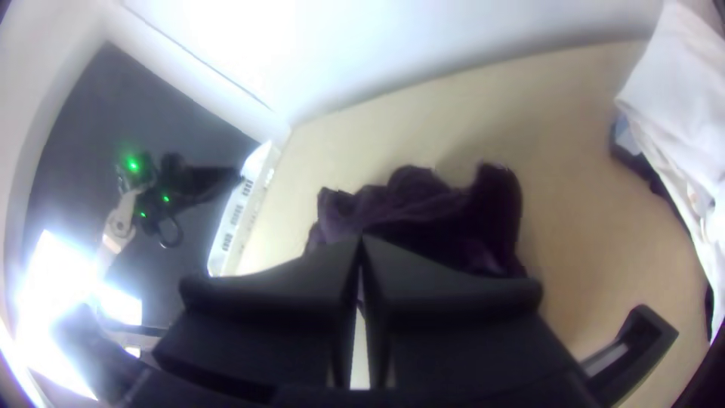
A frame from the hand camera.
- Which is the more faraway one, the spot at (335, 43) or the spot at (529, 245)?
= spot at (335, 43)
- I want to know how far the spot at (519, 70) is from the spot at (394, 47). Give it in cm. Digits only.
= 37.7
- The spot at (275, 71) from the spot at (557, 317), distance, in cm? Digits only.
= 106.3
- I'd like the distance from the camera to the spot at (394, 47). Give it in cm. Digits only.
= 63.8
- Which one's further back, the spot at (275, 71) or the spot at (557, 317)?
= spot at (275, 71)
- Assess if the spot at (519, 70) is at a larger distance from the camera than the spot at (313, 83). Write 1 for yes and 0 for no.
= 0
